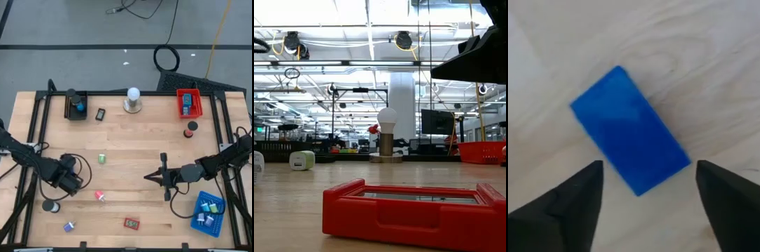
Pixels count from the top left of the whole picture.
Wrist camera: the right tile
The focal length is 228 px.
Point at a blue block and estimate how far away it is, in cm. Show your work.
Location: (629, 140)
Opposite edges: (593, 84), (664, 180)
Size in pixels = √((664 - 593)² + (180 - 84)²) = 119 px
True size ≈ 5.9 cm
Distance = focal length · true size / size in pixels = 228 · 5.9 / 119 = 11.3 cm
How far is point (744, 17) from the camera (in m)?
0.113
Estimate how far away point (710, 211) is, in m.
0.091
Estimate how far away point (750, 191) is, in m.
0.072
